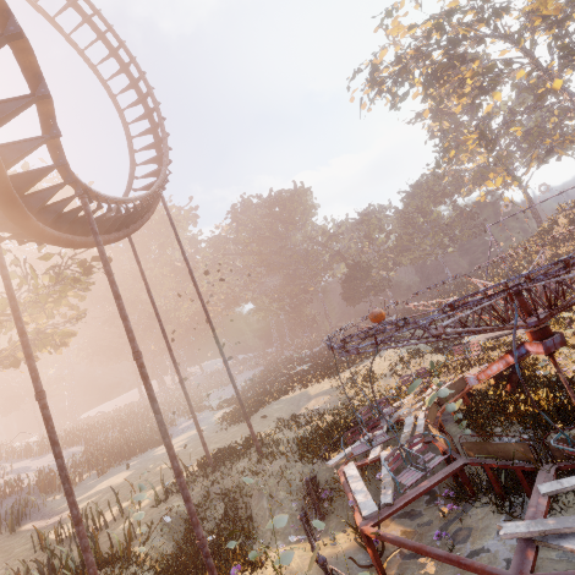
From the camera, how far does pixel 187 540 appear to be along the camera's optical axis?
41.2ft

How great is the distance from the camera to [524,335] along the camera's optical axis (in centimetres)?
1951

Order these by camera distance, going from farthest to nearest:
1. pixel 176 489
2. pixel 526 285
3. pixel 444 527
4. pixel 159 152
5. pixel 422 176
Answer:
pixel 422 176
pixel 159 152
pixel 176 489
pixel 526 285
pixel 444 527

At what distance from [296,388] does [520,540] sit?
22528mm

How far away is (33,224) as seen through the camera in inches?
296

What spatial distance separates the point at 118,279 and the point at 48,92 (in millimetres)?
58108

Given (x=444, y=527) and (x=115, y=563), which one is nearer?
(x=444, y=527)

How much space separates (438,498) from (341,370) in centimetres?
1679

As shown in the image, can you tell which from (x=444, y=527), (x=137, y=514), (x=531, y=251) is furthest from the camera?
(x=531, y=251)

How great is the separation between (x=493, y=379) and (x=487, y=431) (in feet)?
10.9

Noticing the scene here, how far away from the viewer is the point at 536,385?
496 inches

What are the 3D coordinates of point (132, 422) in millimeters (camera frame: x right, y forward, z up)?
(-16670, 43441, -14288)

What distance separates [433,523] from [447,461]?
4.41ft

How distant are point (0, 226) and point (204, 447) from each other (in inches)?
447

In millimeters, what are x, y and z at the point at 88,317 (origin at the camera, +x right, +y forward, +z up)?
(-31949, 63396, -4474)

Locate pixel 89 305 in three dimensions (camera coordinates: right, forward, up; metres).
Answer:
(-28.74, 57.23, -2.28)

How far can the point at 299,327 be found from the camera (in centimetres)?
7479

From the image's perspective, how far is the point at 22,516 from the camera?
70.2 ft

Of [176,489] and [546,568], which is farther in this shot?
[176,489]

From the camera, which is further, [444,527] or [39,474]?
[39,474]

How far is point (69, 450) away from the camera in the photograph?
3843 cm

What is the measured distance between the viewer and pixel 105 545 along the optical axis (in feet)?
44.3

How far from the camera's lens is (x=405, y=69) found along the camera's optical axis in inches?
1241
